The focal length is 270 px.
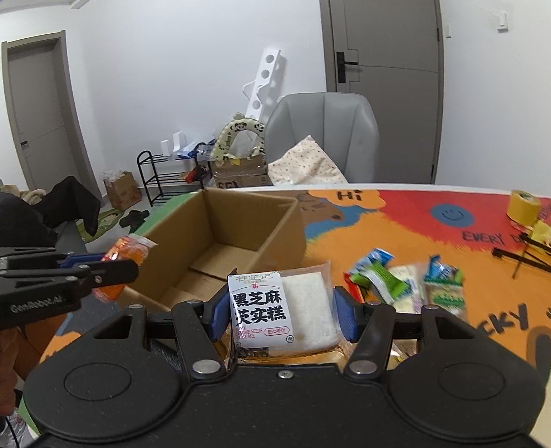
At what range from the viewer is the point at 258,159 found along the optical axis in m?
1.770

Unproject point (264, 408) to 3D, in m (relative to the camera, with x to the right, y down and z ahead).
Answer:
(-0.003, 0.037, 0.044)

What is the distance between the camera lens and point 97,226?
4.563 ft

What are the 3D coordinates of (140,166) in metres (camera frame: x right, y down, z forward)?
(-1.289, -0.547, 2.285)

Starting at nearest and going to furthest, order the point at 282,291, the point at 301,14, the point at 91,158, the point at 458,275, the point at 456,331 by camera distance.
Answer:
1. the point at 456,331
2. the point at 282,291
3. the point at 458,275
4. the point at 301,14
5. the point at 91,158

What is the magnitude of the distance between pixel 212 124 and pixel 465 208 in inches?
76.92

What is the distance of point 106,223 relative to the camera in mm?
2162

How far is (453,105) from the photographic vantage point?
137.0 centimetres

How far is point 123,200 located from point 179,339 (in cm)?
270.9

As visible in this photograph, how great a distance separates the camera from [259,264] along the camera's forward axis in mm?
252

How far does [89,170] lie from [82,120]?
22.67 inches

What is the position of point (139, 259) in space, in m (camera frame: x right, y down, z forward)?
(-0.108, 0.028, 0.192)

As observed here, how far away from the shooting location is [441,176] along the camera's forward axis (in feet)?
5.714

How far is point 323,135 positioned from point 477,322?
978 millimetres

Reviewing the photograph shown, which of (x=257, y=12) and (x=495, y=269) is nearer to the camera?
(x=495, y=269)

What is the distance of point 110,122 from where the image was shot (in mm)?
2132

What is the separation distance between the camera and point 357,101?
3.198 ft

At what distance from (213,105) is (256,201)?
186.5 cm

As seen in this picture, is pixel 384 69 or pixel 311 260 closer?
pixel 311 260

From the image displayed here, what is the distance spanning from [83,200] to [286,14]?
181.4 centimetres

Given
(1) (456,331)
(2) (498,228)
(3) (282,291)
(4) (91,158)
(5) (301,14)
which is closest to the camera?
(1) (456,331)

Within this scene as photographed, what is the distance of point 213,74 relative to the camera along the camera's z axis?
1.782 metres

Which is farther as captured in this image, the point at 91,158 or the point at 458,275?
the point at 91,158
